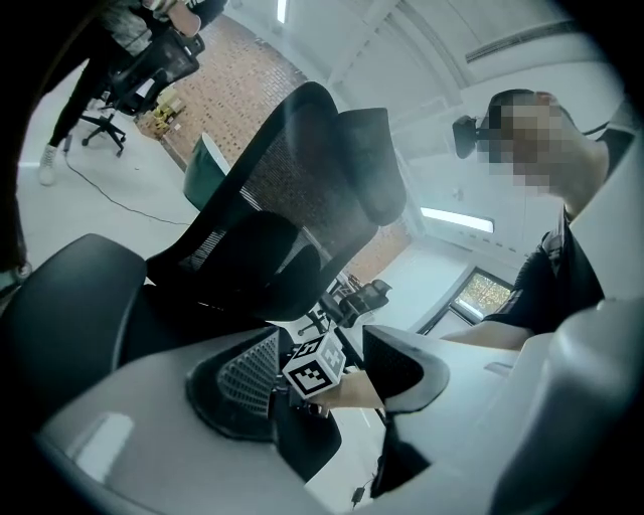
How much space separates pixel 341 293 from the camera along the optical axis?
9.342 ft

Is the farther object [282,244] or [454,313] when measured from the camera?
[454,313]

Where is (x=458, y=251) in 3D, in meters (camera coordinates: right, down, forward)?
(2.433, -0.084, 2.195)

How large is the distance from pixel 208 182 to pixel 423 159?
2710 millimetres

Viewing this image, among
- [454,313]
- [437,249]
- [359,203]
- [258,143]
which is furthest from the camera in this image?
[437,249]

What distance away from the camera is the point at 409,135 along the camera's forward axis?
1556mm

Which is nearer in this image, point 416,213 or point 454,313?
point 454,313

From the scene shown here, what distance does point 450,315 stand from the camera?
1.961 metres

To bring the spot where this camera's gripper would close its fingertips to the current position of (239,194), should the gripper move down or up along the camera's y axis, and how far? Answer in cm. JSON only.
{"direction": "up", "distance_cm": 16.3}

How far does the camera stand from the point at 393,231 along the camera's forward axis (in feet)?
9.604

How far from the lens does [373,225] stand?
1.807 feet

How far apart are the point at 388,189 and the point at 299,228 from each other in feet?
0.969

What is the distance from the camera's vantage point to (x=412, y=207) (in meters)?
2.669

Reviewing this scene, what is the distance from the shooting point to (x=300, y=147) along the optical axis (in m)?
0.265

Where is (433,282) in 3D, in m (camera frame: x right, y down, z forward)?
(1.865, 0.433, 2.222)

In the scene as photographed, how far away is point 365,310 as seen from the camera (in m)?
1.785

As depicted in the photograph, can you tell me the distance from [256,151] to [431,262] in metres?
3.120

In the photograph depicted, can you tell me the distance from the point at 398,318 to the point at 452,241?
5.916 ft

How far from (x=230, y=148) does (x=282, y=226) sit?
2.282 m

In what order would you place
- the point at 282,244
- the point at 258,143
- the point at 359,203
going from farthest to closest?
the point at 359,203 → the point at 282,244 → the point at 258,143

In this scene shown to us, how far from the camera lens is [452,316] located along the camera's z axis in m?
1.930

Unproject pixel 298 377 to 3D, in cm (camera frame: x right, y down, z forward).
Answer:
(-3.7, 18.3, 19.2)

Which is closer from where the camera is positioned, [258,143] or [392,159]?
[258,143]

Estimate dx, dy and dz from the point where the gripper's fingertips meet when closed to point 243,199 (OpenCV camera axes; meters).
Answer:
(-0.151, -0.156, 0.135)

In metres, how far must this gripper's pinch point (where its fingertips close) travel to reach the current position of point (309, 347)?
0.159

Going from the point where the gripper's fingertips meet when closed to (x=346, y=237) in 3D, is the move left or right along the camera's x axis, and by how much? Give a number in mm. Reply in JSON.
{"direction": "right", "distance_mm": 70}

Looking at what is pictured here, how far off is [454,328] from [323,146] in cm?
288.7
